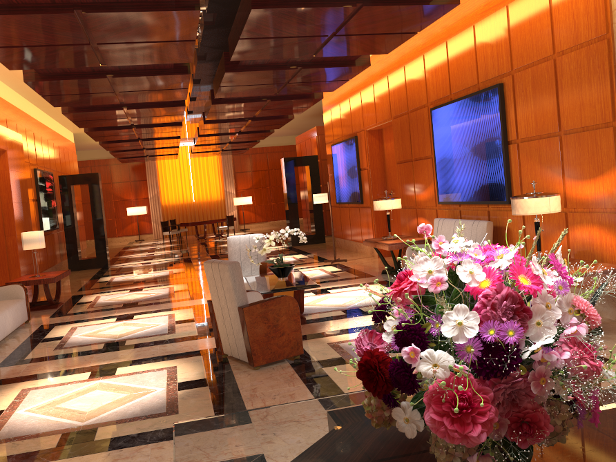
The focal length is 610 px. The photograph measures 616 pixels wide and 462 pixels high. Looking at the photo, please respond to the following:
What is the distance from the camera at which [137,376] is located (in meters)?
5.54

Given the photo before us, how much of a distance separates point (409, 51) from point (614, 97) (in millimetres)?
4854

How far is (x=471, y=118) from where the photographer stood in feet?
26.3

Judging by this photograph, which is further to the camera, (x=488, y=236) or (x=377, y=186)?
(x=377, y=186)

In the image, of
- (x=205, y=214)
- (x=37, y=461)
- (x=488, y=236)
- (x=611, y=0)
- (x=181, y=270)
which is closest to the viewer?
(x=37, y=461)

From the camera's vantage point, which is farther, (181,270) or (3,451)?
(181,270)

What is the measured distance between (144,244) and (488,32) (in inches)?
748

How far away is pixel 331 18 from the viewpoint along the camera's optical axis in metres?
6.36

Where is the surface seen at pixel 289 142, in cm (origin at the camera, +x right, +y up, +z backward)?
(-86, 418, -2881)

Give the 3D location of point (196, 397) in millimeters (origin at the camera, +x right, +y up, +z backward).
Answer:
(-865, -1290, -4781)

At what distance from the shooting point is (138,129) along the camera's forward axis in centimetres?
1406

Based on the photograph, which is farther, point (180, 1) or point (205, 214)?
point (205, 214)

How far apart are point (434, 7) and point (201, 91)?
9497mm

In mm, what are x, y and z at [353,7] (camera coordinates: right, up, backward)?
(448, 2215, -6007)

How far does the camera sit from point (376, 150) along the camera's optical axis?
41.1ft

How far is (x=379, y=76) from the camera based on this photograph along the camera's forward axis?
448 inches

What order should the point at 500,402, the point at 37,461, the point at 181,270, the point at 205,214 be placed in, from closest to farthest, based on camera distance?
the point at 500,402, the point at 37,461, the point at 181,270, the point at 205,214

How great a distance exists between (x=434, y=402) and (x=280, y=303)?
4186mm

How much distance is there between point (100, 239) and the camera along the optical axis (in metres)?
16.0

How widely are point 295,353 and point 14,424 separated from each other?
7.55 ft

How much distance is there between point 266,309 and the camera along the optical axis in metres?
5.36

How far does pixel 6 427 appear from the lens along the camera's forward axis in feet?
14.8

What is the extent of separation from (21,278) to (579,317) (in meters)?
9.99
